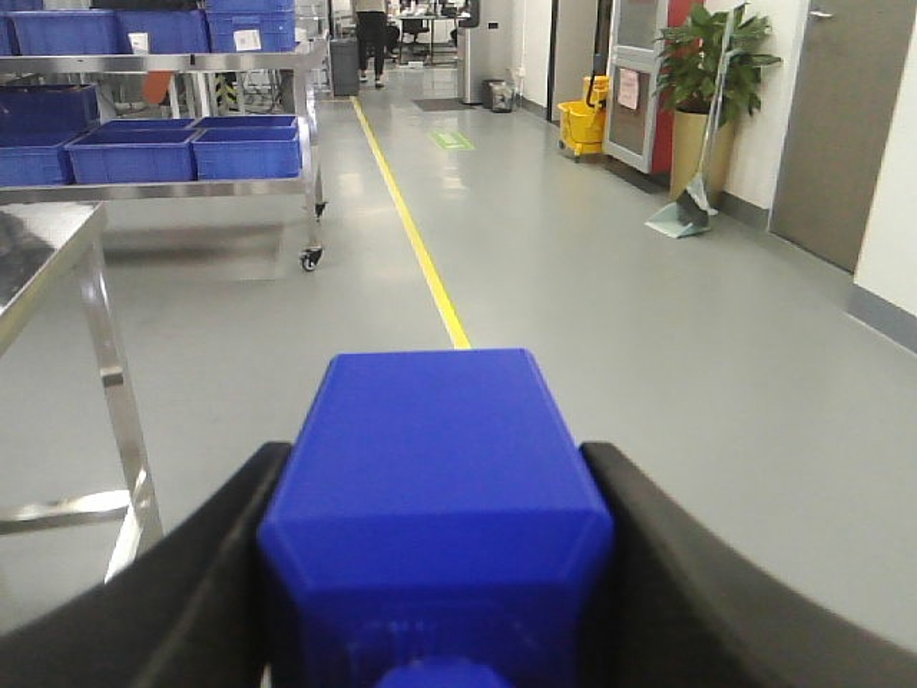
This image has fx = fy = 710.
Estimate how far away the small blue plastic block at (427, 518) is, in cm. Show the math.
Physical span ≈ 4.3 cm
Edges: (265, 518), (611, 518)
Span in the image = 611 - 265 = 346 px
Depth = focal length × physical span / span in the image = 710 × 4.3 / 346 = 8.8 cm
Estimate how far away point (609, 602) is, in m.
0.092
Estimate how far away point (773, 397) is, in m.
2.066
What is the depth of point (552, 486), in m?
0.093
